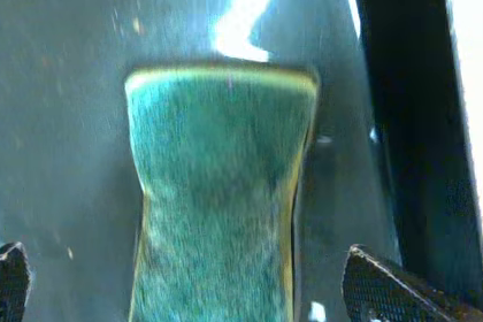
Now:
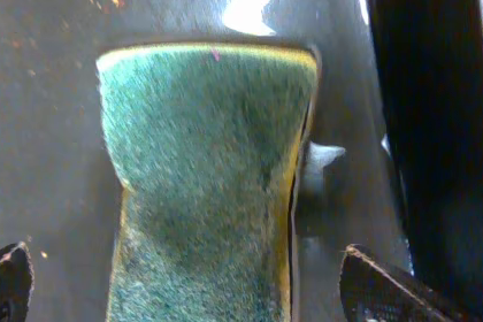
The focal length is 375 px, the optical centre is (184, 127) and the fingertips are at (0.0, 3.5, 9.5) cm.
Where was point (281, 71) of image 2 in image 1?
[285, 97]
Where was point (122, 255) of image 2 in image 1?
[144, 255]
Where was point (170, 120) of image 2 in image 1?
[190, 138]
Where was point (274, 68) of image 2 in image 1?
[279, 94]
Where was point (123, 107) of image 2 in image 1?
[148, 126]
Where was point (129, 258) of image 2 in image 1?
[151, 257]
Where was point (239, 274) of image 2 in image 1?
[248, 271]
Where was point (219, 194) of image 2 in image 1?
[231, 202]
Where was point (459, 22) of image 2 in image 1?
[435, 50]
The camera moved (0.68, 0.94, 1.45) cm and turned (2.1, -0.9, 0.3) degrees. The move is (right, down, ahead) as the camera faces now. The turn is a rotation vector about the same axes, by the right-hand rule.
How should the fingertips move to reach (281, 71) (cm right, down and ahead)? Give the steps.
Same point in image 1: (285, 97)
Lens distortion: small
Corrected for the turn = (285, 97) rotated by (-2.1, 0.9, -0.3) degrees = (291, 110)
Disparity in y = 110 - 71 = 39 px
Pixels from centre = 110 - 127 = -17 px
Depth = (focal length · move down - pixels from centre · move ahead) / disparity = (375 · 0.94 - (-17) · 1.45) / 39 = (352.5 - (-24.65)) / 39 = 377.15 / 39 = 9.7 cm
Right of the camera = (x - centre x) · depth / focal length = (281 - 184) · 9.7 / 375 = 2.5 cm
Down from the camera = (y - centre y) · depth / focal length = (71 - 127) · 9.7 / 375 = -1.4 cm
Offset = (right, down, depth) - fingertips = (2.5, -1.4, 9.7) - (0.0, 3.5, 9.5) = (2.5, -4.9, 0.2) cm
Between the fingers? no
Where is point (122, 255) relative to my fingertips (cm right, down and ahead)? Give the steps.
Same point in image 1: (144, 255)
Lens distortion: small
Corrected for the turn = (144, 255) rotated by (-2.1, 0.9, -0.3) degrees = (150, 271)
Disparity in x = 150 - 122 = 28 px
Pixels from centre = 150 - 184 = -34 px
Depth = (focal length · move right - pixels from centre · move ahead) / disparity = (375 · 0.68 - (-34) · 1.45) / 28 = (255 - (-49.3)) / 28 = 304.3 / 28 = 10.9 cm
Right of the camera = (x - centre x) · depth / focal length = (122 - 184) · 10.9 / 375 = -1.8 cm
Down from the camera = (y - centre y) · depth / focal length = (255 - 127) · 10.9 / 375 = 3.7 cm
Offset = (right, down, depth) - fingertips = (-1.8, 3.7, 10.9) - (0.0, 3.5, 9.5) = (-1.8, 0.2, 1.4) cm
Between the fingers? maybe
